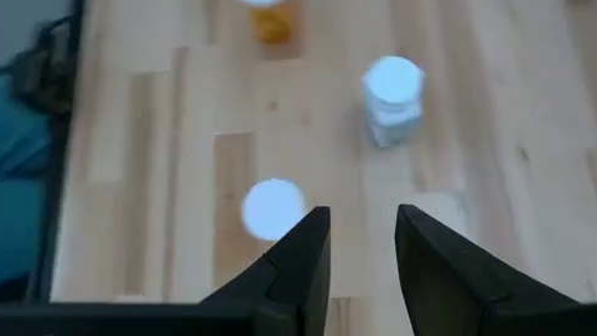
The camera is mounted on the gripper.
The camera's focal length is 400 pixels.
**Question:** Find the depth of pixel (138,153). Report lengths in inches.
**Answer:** 15.4 in

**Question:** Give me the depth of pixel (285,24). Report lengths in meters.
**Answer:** 0.391 m

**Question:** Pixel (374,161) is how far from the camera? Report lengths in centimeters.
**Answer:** 36.2 cm

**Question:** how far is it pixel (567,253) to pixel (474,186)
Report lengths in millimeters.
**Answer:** 91 mm

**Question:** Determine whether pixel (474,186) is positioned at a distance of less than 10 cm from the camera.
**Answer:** Nope

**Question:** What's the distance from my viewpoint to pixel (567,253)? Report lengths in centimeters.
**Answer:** 32.0 cm

